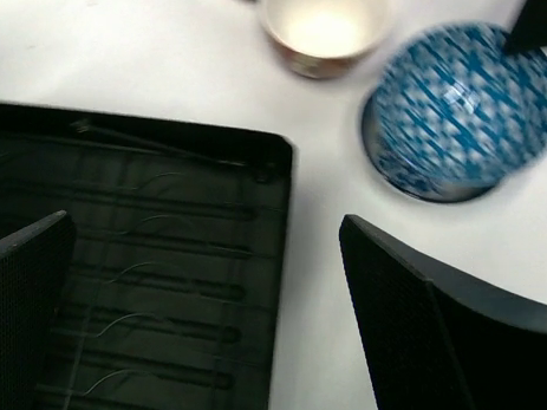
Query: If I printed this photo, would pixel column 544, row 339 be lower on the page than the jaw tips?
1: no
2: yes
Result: 2: yes
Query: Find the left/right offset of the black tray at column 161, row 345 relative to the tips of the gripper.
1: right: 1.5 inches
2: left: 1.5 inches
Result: 2: left: 1.5 inches
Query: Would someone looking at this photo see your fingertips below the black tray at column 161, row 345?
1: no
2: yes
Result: 1: no
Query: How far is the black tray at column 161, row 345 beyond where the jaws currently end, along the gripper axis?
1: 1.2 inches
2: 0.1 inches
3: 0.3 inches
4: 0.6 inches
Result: 1: 1.2 inches
